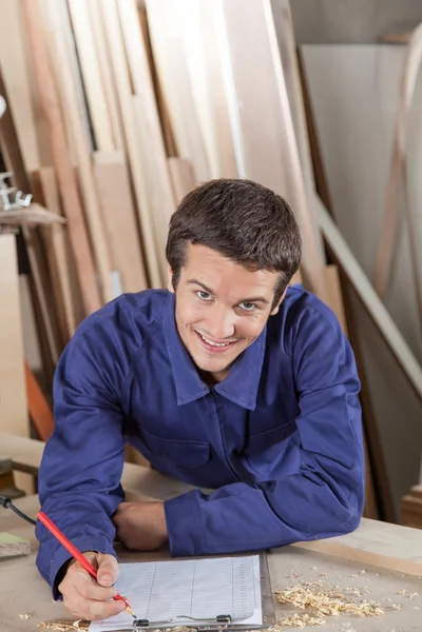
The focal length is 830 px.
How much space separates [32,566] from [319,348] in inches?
29.4

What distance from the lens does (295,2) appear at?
12.7 feet

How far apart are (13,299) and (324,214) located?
4.96ft

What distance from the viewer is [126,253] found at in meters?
3.48

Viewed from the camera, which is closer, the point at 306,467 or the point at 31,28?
the point at 306,467

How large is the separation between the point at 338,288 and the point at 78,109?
1.39 m

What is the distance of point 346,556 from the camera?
163 centimetres

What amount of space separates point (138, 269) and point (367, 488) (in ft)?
4.98

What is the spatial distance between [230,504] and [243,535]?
0.23ft

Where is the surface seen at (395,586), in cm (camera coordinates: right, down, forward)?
(33, 48, 148)

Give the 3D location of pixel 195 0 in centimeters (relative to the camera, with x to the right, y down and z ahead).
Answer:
(-6, -132, 345)

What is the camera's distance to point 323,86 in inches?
154

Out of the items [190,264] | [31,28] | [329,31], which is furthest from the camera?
[329,31]

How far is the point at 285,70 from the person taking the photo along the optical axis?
11.6 feet

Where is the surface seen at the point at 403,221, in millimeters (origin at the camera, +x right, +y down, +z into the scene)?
(940, -461, 4047)

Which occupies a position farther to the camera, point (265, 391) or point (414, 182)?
point (414, 182)

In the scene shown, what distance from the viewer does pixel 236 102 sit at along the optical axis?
3.42 metres

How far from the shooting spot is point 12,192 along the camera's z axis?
128 inches

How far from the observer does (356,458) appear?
5.71ft

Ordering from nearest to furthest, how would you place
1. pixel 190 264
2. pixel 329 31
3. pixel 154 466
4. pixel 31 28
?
pixel 190 264
pixel 154 466
pixel 31 28
pixel 329 31

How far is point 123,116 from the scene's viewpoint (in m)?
3.42

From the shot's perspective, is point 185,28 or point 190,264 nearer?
point 190,264

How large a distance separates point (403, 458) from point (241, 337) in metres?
2.78
